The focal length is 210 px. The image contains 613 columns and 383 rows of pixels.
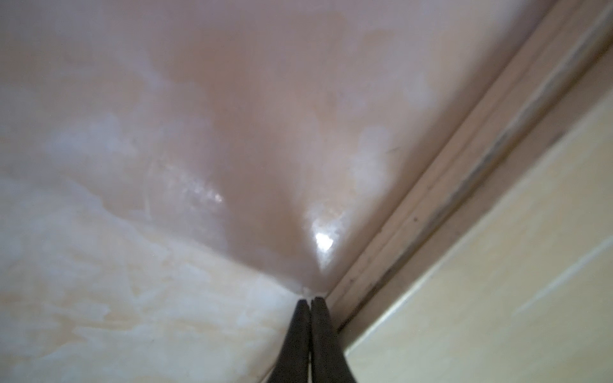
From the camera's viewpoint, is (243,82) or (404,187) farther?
(404,187)

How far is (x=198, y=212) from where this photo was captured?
74mm

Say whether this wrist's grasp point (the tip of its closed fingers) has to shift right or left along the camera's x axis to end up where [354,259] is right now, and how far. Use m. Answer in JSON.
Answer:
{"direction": "right", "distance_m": 0.019}

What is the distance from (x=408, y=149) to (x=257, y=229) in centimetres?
5.9

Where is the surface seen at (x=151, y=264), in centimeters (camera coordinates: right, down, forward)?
(-6.0, 2.7, 8.2)

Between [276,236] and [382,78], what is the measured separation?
0.061 metres

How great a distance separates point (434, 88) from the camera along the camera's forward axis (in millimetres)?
64

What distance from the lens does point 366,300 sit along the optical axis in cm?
8.8

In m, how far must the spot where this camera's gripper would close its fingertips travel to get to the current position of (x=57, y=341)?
0.113

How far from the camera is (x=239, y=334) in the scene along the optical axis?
0.353 ft

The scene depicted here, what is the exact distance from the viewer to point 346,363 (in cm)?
6.2

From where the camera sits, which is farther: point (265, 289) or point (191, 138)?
point (265, 289)

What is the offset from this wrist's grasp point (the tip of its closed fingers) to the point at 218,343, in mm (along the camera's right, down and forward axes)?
(-46, 23, 14)

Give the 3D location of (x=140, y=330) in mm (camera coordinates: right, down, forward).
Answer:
(-78, 60, 98)

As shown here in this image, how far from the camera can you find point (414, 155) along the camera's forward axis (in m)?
0.073

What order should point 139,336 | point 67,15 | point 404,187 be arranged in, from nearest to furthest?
point 67,15, point 404,187, point 139,336

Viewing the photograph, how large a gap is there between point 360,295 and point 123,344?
0.113m

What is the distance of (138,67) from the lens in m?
0.054

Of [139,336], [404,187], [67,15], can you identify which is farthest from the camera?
[139,336]

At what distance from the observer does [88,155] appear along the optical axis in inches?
2.43

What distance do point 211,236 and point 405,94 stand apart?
0.078 metres

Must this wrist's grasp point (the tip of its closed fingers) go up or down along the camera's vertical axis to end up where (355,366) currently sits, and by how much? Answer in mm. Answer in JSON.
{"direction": "down", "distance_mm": 36}

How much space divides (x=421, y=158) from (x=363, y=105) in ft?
0.092

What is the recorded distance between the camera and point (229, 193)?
2.82 inches

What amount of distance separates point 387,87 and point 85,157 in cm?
8.9

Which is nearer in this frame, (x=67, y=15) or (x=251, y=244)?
(x=67, y=15)

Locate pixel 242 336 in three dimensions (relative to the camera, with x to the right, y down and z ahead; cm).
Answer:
(-3.4, 6.9, 10.9)
